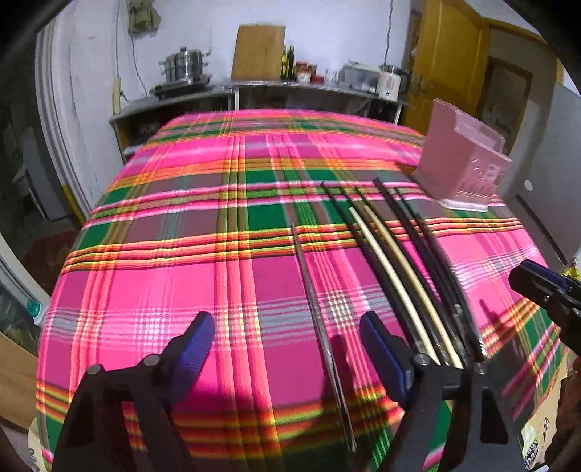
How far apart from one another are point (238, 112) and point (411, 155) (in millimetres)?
434

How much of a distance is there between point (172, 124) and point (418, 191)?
55.3 centimetres

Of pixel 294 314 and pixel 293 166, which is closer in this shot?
pixel 294 314

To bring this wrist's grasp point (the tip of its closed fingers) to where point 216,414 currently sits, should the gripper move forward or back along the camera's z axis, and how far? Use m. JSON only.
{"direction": "back", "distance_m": 0.032}

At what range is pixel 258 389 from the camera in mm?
112

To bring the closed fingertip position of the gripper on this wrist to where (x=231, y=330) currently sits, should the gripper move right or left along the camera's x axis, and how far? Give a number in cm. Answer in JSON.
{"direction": "left", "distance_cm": 3.6}

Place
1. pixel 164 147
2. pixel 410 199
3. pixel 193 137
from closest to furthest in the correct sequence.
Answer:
1. pixel 410 199
2. pixel 164 147
3. pixel 193 137

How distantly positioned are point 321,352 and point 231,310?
65mm

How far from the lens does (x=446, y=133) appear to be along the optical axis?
216 millimetres

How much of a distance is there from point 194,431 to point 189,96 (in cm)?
126.0

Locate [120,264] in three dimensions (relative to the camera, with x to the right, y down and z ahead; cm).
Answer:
(-14.9, 0.9, 15.8)

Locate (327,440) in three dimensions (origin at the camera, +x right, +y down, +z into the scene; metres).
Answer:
(0.022, 0.106, 0.092)

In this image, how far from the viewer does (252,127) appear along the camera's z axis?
386mm

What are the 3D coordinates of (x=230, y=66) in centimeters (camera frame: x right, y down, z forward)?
(-39.6, -128.8, 108.9)

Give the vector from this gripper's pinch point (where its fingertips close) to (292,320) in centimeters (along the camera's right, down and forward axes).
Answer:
(0.3, 0.9, 1.3)

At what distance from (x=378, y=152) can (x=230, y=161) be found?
257 mm

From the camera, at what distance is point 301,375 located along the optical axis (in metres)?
0.120

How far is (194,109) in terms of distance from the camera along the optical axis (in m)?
0.986

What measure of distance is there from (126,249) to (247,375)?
0.157 m

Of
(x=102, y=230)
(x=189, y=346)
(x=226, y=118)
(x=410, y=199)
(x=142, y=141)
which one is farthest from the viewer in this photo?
(x=142, y=141)

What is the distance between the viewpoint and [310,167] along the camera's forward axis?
0.920 ft

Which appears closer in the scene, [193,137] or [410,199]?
[410,199]

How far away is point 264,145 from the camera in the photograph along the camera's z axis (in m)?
0.321

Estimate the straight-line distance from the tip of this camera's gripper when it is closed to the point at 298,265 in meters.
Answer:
0.051

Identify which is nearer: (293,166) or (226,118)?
(293,166)

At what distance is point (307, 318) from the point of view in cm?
14.5

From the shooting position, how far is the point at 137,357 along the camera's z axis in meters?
0.112
